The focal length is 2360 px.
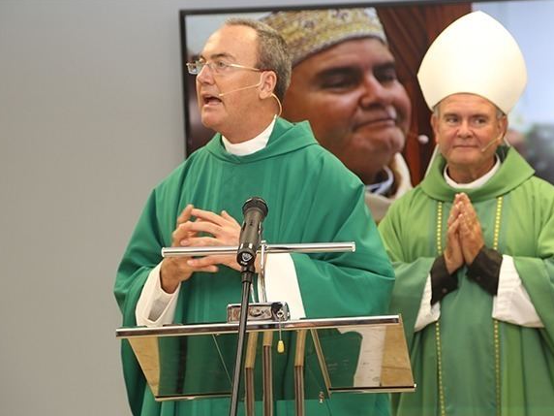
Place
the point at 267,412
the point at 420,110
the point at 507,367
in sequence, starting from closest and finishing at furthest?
the point at 267,412, the point at 507,367, the point at 420,110

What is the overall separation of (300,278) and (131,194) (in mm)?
4470

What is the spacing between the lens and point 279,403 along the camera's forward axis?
794cm

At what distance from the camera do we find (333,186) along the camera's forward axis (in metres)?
8.53

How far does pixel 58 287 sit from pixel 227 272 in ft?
13.1

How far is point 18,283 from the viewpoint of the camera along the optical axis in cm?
1223

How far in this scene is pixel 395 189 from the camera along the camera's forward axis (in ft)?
38.5

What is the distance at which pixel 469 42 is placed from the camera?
425 inches

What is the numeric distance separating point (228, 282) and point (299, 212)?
0.38 metres

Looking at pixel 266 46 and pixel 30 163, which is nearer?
pixel 266 46

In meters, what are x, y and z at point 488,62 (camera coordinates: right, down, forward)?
(0.95, -0.66, 10.63)

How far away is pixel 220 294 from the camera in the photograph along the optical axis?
8322mm

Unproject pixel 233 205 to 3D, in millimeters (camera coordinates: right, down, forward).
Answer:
(-160, -11, 8751)

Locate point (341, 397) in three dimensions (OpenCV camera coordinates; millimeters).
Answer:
(221, 649, 8108)

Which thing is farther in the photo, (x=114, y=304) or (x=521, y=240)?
(x=114, y=304)

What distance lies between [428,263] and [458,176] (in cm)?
61

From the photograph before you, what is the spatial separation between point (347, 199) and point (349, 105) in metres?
3.57

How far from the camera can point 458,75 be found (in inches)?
418

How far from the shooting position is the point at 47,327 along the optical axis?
40.0 feet

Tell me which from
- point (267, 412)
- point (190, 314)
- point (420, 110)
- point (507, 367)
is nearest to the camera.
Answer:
point (267, 412)

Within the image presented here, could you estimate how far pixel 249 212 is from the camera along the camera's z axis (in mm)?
5883

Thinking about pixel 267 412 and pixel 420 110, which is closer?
pixel 267 412

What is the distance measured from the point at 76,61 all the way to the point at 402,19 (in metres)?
1.76
